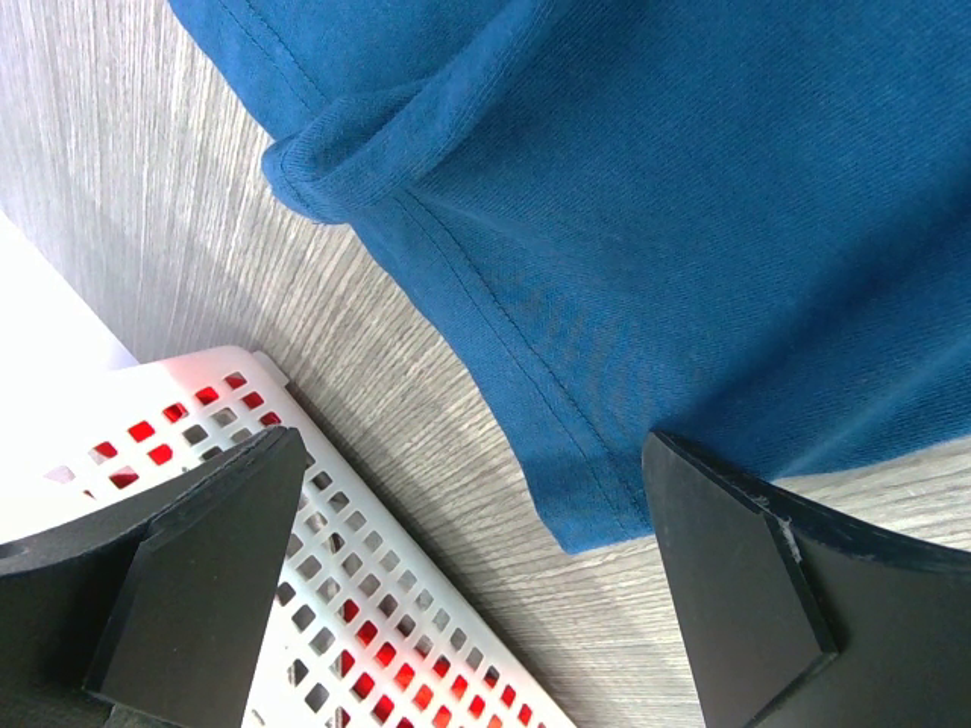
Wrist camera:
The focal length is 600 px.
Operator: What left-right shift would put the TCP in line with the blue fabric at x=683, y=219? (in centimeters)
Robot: About 4.1 cm to the right, I think.
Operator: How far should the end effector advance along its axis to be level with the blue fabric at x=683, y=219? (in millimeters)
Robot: I'd say 13 mm.
